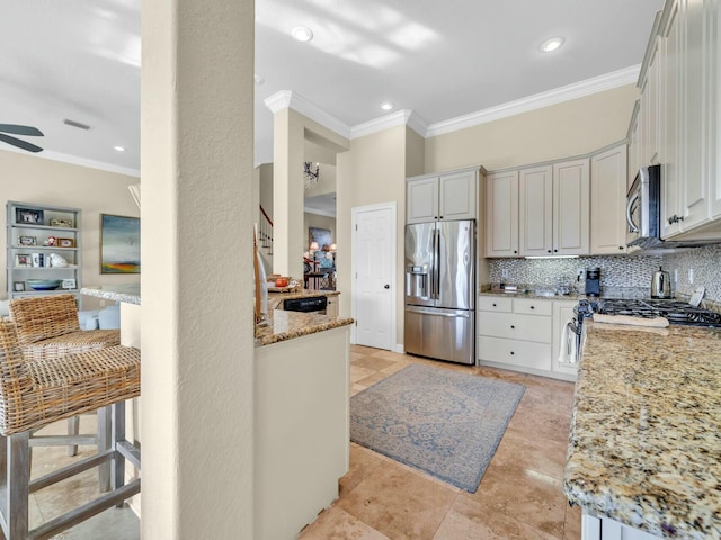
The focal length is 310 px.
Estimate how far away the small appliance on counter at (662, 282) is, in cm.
271.5
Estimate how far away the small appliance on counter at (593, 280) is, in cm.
339.3
